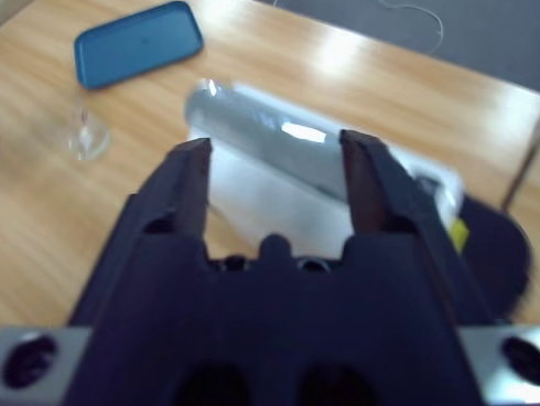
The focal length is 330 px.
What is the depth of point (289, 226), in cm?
23.5
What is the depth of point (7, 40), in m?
0.684
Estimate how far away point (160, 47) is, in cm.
61.9
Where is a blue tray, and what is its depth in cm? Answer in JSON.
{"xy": [148, 40], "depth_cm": 63.4}
